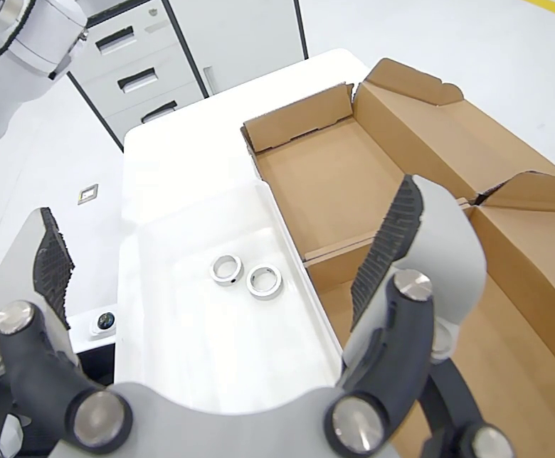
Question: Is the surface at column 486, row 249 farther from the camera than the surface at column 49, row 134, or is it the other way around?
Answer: The surface at column 49, row 134.

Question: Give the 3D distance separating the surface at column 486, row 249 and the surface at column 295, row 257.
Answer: 22.8 centimeters.

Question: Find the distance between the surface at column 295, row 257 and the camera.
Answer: 39.6 centimeters.

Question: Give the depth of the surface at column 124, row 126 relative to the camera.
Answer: 110.0 centimeters.

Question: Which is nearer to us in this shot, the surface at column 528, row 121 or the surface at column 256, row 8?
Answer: The surface at column 256, row 8.

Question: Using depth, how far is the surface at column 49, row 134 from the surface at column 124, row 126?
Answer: 178.2 centimeters.

